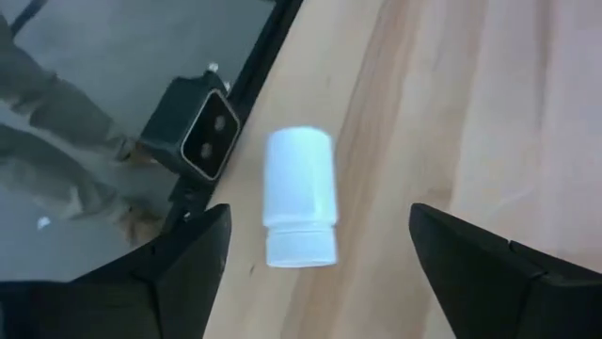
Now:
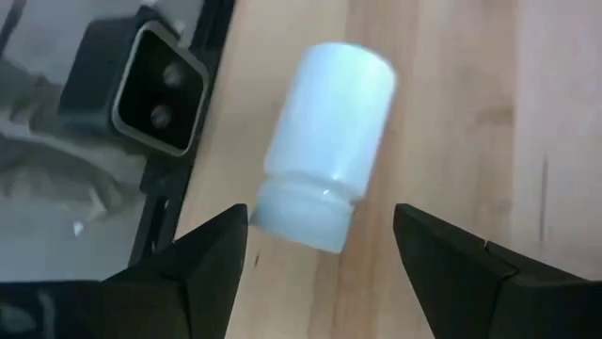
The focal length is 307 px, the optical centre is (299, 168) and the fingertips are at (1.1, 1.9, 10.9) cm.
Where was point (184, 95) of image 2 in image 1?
[223, 138]
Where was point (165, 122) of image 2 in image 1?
[207, 155]
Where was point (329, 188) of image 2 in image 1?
[314, 222]
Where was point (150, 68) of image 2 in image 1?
[208, 116]
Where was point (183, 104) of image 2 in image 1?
[220, 145]
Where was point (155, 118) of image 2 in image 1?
[202, 151]
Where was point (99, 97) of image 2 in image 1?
[177, 134]
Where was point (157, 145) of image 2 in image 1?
[199, 170]
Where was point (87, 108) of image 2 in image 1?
[169, 140]
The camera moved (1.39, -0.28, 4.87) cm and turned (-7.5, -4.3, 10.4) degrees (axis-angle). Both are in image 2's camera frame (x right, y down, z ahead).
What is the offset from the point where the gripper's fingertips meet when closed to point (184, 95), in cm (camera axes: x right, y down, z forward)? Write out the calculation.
Match in image 1: (223, 138)
Lens distortion: small
Corrected for the turn = (223, 138) rotated by (7.5, 4.3, -10.4) degrees = (238, 110)
Disparity in x = 238 - 184 = 54 px
Pixels from centre = 238 - 299 = -61 px
Depth = (focal length * move right - pixels from centre * move ahead) / disparity = (307 * 1.39 - (-61) * 4.87) / 54 = (426.73 - (-297.07)) / 54 = 723.8 / 54 = 13.4 cm
Right of the camera = (x - centre x) * depth / focal length = (184 - 299) * 13.4 / 307 = -5.0 cm
Down from the camera = (y - centre y) * depth / focal length = (95 - 168) * 13.4 / 307 = -3.2 cm
From the fingertips = (right, down, depth) - fingertips = (-5.0, -3.2, 13.4) - (1.1, 1.9, 10.9) = (-6.1, -5.1, 2.5) cm
If I closed now, would that point be between the fingertips? no
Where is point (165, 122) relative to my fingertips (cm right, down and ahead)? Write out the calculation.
Match in image 1: (207, 155)
Lens distortion: small
Corrected for the turn = (207, 155) rotated by (7.5, 4.3, -10.4) degrees = (226, 130)
Disparity in x = 226 - 165 = 61 px
Pixels from centre = 226 - 299 = -73 px
Depth = (focal length * move right - pixels from centre * move ahead) / disparity = (307 * 1.39 - (-73) * 4.87) / 61 = (426.73 - (-355.51)) / 61 = 782.24 / 61 = 12.8 cm
Right of the camera = (x - centre x) * depth / focal length = (165 - 299) * 12.8 / 307 = -5.6 cm
Down from the camera = (y - centre y) * depth / focal length = (122 - 168) * 12.8 / 307 = -1.9 cm
From the fingertips = (right, down, depth) - fingertips = (-5.6, -1.9, 12.8) - (1.1, 1.9, 10.9) = (-6.7, -3.8, 1.9) cm
If I closed now, would that point be between the fingertips? no
